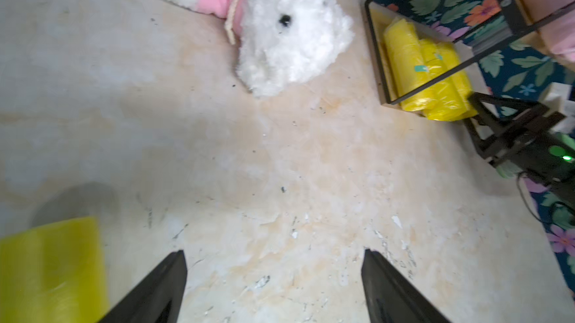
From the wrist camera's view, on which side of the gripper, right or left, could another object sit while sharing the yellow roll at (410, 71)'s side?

right

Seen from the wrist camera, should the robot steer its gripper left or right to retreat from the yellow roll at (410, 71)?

left

